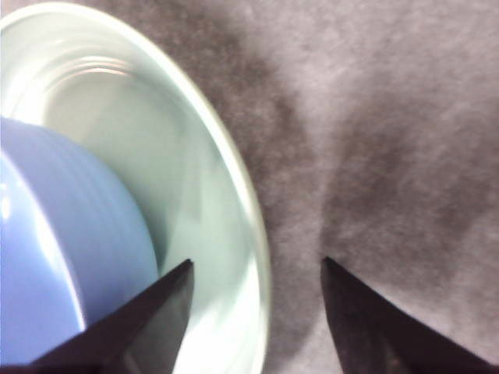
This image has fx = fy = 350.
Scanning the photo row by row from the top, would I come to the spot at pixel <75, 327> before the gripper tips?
No.

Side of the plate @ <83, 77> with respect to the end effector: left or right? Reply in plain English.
Left, that's it.

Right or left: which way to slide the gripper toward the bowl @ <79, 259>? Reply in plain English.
Should be left.

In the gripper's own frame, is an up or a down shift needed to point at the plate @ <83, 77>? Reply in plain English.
Move the gripper up.

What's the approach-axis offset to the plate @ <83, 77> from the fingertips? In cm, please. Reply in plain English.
Roughly 5.7 cm.

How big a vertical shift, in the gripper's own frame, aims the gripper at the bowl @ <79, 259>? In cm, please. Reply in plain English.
Target offset 1.8 cm up.

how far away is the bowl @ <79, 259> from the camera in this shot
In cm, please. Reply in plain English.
Maybe 9.7 cm.

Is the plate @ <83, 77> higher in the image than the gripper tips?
Yes.

